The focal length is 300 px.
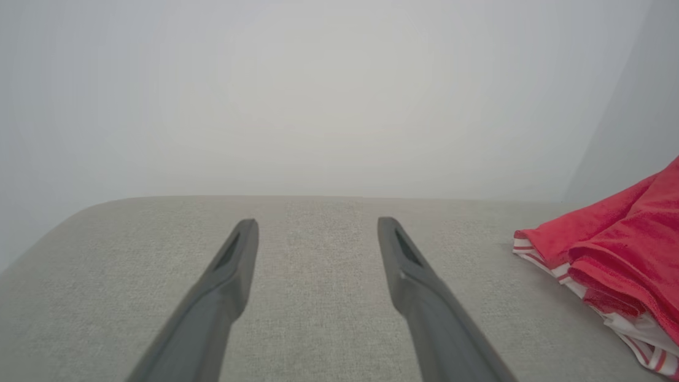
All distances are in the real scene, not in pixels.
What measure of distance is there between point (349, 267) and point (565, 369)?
19.2cm

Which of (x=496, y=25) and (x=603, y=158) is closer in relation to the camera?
(x=496, y=25)

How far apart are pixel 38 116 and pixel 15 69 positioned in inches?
3.31

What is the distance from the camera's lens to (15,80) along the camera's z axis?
458 millimetres

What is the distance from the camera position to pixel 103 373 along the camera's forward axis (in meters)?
0.208

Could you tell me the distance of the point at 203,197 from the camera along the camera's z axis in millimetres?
438

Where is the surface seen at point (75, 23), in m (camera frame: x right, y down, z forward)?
(-0.420, -0.267, 0.431)

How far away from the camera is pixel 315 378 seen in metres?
0.222

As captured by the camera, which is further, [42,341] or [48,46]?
[48,46]

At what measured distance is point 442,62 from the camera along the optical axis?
0.564 meters

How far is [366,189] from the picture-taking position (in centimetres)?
67.5

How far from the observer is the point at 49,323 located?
239 millimetres

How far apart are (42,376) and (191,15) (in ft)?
1.590

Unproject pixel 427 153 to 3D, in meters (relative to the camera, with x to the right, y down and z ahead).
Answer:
(0.188, -0.081, 0.658)

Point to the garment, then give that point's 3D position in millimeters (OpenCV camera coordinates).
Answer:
(648, 246), at (274, 49, 272)

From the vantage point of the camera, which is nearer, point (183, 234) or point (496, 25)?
point (183, 234)

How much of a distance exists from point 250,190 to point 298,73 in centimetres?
25.9

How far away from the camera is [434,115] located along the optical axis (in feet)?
2.027
